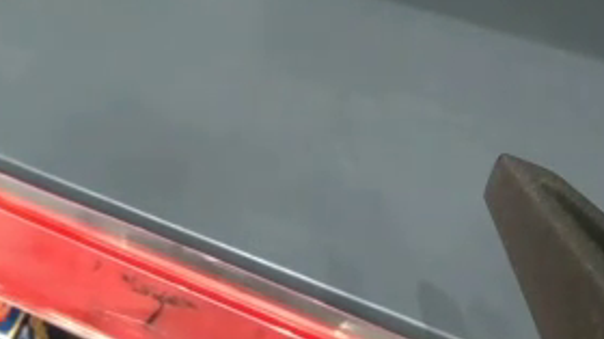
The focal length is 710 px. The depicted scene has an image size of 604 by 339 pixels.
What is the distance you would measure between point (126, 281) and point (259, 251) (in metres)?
0.05

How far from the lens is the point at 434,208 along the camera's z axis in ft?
0.84

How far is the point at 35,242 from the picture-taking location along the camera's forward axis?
23.5cm

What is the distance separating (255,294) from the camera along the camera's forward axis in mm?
227

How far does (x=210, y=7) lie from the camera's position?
0.995 feet

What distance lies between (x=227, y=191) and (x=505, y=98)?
120 millimetres

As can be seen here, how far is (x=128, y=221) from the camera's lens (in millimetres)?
234

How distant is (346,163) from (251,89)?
0.05 meters

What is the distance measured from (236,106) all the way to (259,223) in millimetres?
53

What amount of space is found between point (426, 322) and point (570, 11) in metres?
0.18

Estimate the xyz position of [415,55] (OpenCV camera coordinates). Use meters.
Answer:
(0.045, -0.047, 0.304)

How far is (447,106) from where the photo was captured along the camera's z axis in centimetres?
28.9

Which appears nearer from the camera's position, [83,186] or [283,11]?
[83,186]

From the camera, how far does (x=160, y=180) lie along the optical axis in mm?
244

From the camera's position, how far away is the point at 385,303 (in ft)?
0.76

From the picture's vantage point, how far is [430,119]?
0.28 meters

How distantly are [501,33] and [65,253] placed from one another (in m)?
0.20

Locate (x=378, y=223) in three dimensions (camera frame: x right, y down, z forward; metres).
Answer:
(0.025, 0.019, 0.249)

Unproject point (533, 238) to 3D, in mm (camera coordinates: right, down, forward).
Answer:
(35, 11, 117)

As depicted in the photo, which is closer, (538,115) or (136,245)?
(136,245)
